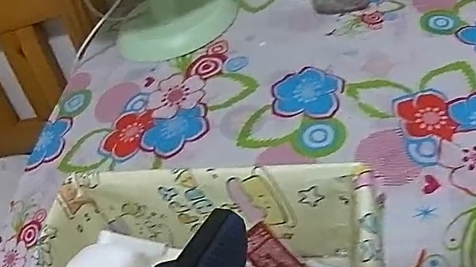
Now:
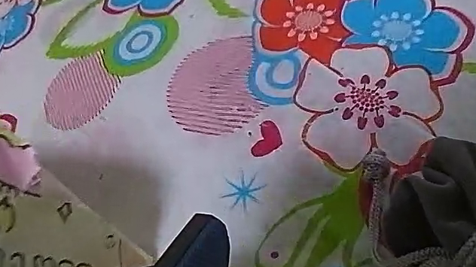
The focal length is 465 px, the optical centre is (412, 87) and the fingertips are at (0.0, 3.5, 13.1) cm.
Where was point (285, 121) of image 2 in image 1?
[438, 174]
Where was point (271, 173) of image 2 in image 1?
[438, 201]
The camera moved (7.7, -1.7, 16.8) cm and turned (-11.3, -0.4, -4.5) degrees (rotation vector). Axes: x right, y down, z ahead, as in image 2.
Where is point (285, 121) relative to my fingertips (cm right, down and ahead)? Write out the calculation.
In image 1: (438, 174)
Lens distortion: small
With the camera's turn undone = (438, 174) rotated by (11.3, 0.4, 4.5) degrees = (438, 83)
Disparity in x = 438 - 285 = 153 px
Pixels from centre = 438 - 412 = 26 px
Depth = (focal length · move right - pixels from centre · move ahead) / disparity = (465 · 7.7 - 26 · 16.8) / 153 = (3580.5 - 436.8) / 153 = 3143.7 / 153 = 20.5 cm
Right of the camera ≈ -5.8 cm
Down from the camera ≈ 1.5 cm
Offset = (right, down, depth) - fingertips = (-5.8, 1.5, 20.5) - (0.0, 3.5, 13.1) = (-5.8, -2.0, 7.4) cm
Between the fingers? no
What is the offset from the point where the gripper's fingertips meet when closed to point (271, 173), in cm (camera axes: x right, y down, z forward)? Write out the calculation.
In image 1: (438, 201)
Lens distortion: small
With the camera's turn undone = (438, 201) rotated by (11.3, 0.4, 4.5) degrees = (435, 109)
Disparity in x = 435 - 271 = 164 px
Pixels from centre = 435 - 412 = 23 px
Depth = (focal length · move right - pixels from centre · move ahead) / disparity = (465 · 7.7 - 23 · 16.8) / 164 = (3580.5 - 386.4) / 164 = 3194.1 / 164 = 19.5 cm
Right of the camera ≈ -6.2 cm
Down from the camera ≈ 3.8 cm
Offset = (right, down, depth) - fingertips = (-6.2, 3.8, 19.5) - (0.0, 3.5, 13.1) = (-6.2, 0.3, 6.4) cm
Between the fingers? no
